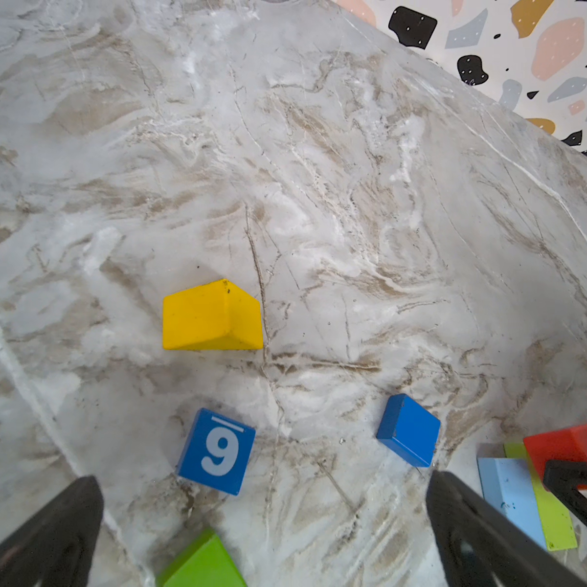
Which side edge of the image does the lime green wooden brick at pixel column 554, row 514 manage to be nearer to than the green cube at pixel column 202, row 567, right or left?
right

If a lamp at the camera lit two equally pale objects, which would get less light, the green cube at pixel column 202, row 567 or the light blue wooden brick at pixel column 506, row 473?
the light blue wooden brick

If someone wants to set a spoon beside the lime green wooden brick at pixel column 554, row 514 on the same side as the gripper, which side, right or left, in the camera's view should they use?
left

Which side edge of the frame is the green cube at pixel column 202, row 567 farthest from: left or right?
right

